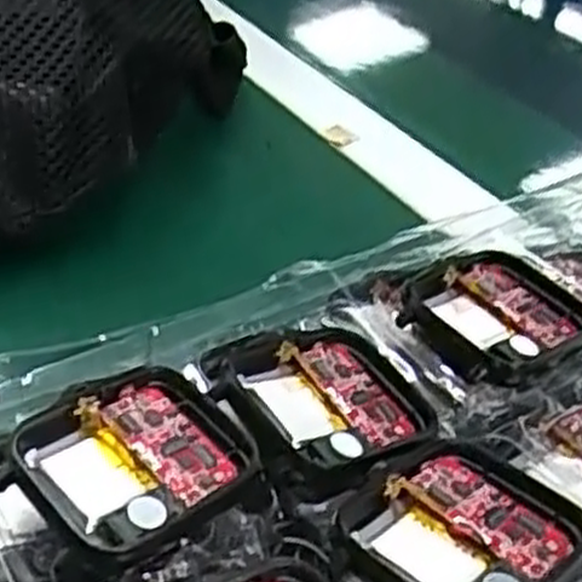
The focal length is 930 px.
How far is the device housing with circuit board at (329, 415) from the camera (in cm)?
20.8
